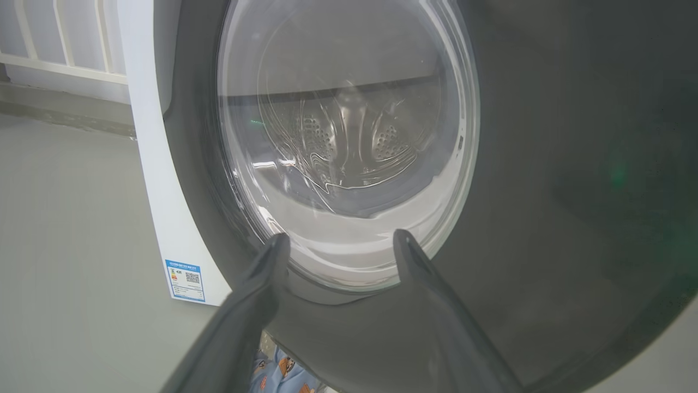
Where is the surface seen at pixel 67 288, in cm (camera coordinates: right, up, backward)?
(-57.7, -20.0, -52.8)

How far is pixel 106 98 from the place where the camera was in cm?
120.8

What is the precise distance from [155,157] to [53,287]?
431 millimetres

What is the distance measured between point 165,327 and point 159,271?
15.0cm

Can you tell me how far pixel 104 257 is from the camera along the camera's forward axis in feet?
2.004

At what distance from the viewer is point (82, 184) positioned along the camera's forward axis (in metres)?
0.818

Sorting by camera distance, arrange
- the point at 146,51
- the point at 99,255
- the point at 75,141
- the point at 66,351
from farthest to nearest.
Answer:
the point at 75,141 > the point at 99,255 > the point at 66,351 > the point at 146,51

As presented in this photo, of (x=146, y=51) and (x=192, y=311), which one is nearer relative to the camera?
(x=146, y=51)

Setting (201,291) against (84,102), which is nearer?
(201,291)

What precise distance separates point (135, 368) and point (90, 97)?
4.461ft

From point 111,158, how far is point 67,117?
368 mm

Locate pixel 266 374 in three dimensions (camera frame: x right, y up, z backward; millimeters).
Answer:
(-124, -279, -405)

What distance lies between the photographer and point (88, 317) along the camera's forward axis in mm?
490

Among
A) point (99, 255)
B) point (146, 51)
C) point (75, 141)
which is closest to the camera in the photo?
point (146, 51)

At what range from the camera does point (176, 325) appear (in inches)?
20.32

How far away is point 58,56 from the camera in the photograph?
1.035 meters

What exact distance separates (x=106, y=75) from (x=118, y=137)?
26.0cm

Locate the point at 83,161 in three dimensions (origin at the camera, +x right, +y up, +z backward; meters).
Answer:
(-0.937, 0.105, -0.920)

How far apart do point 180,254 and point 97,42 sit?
1138 mm

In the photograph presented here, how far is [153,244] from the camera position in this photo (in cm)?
66.9

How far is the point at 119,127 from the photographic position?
1.141 m

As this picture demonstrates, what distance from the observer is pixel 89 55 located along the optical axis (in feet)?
3.435
